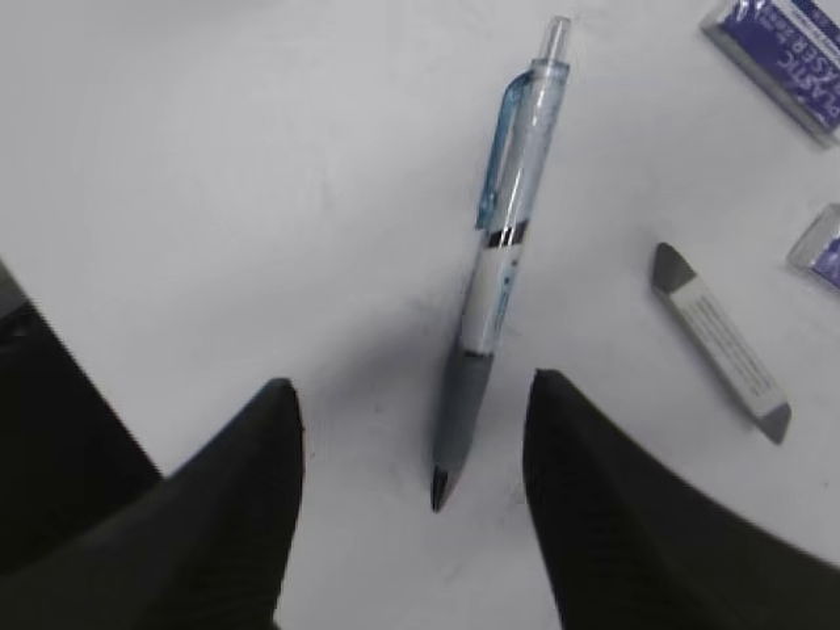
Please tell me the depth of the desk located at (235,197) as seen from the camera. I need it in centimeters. Approximately 17.9 cm.
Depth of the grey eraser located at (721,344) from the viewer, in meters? Approximately 0.181 m.
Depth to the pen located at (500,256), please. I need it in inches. Approximately 6.8 in.
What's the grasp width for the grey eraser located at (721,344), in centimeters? Approximately 1.1 cm.
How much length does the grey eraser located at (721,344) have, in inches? Approximately 2.5 in.
